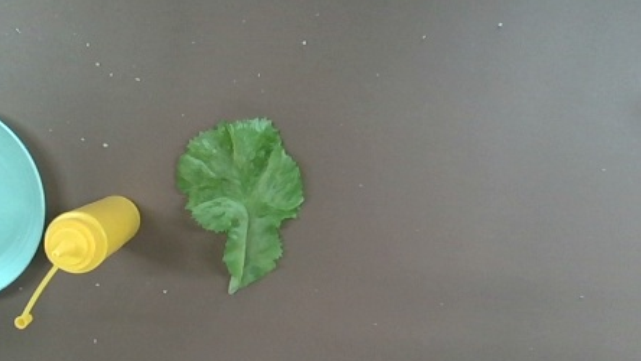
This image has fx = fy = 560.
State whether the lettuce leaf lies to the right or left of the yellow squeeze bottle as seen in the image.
right

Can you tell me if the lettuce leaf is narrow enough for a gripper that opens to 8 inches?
Yep

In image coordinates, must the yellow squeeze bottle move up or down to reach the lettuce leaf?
up

